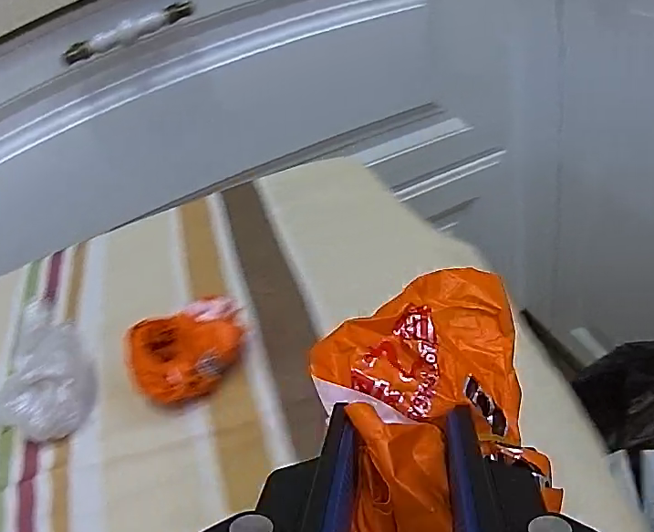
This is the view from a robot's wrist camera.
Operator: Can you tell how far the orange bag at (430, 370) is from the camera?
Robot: Roughly 12.5 centimeters
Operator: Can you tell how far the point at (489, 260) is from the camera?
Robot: Roughly 77.6 centimeters
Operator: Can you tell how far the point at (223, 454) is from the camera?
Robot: Roughly 22.6 centimeters
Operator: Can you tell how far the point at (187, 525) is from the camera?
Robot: Roughly 20.2 centimeters
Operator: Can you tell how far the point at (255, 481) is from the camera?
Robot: Roughly 21.2 centimeters
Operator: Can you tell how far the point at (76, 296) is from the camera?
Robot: Roughly 34.4 centimeters
